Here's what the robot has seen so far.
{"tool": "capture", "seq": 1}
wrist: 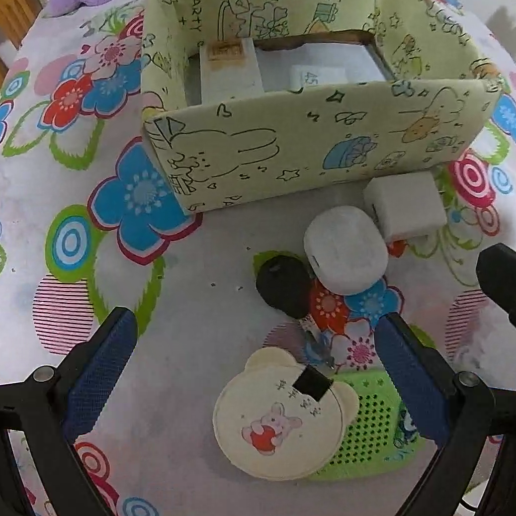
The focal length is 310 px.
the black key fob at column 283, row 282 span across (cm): 3.5
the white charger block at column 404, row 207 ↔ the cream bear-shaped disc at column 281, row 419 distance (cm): 14.3
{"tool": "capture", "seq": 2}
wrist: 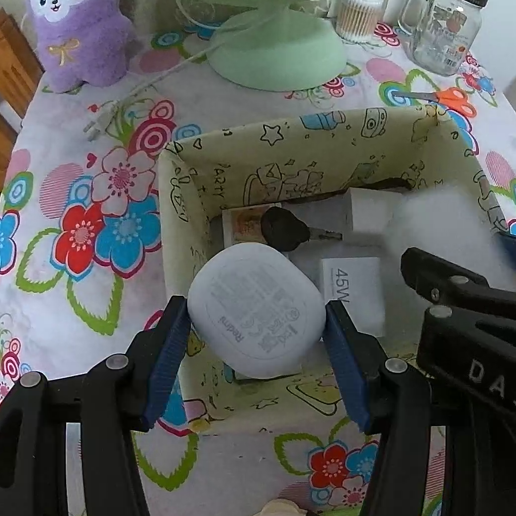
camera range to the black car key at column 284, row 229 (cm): 20.5
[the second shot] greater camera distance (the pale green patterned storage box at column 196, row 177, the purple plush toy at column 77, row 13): purple plush toy
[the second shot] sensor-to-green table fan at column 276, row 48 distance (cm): 30.9
